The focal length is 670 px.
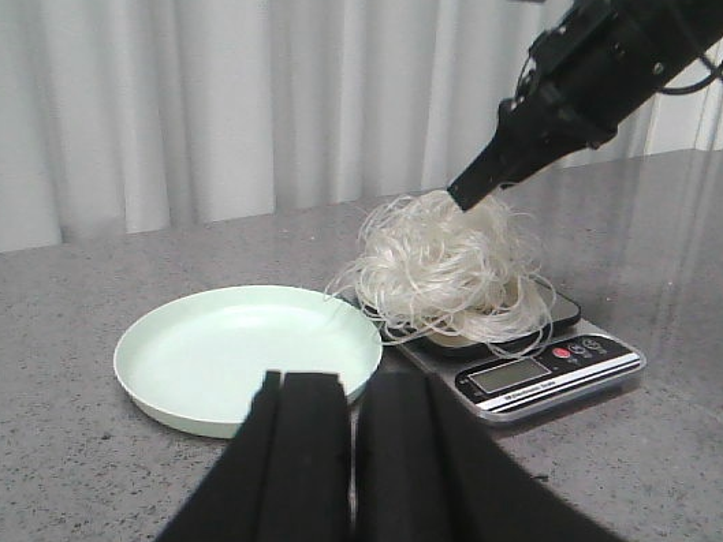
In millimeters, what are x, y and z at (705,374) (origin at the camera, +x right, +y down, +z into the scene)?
(249, 75, 492)

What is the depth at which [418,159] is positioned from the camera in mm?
897

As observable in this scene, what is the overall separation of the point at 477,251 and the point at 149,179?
407mm

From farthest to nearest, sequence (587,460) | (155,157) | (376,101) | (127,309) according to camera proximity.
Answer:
(376,101) > (155,157) > (127,309) > (587,460)

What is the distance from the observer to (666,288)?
24.68 inches

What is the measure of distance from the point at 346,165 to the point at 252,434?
755 millimetres

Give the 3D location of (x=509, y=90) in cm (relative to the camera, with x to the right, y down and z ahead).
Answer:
(20.5, -25.1, 93.3)

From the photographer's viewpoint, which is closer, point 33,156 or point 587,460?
point 587,460

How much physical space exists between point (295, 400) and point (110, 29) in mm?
633

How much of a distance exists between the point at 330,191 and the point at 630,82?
0.51 metres

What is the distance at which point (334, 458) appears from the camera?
0.09 m

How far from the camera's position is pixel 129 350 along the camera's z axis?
18.47 inches

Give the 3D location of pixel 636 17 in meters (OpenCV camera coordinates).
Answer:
(0.142, -0.132, 0.349)

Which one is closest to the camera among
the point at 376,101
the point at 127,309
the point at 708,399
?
the point at 708,399

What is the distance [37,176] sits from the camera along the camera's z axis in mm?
659

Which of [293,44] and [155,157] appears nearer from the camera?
[155,157]

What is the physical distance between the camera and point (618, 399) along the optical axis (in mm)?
459

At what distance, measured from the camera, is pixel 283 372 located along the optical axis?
434mm

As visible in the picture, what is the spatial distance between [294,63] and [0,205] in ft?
1.14

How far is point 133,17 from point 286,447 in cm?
64.0

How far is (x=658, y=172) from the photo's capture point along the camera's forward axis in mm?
1008

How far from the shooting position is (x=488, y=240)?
18.45 inches
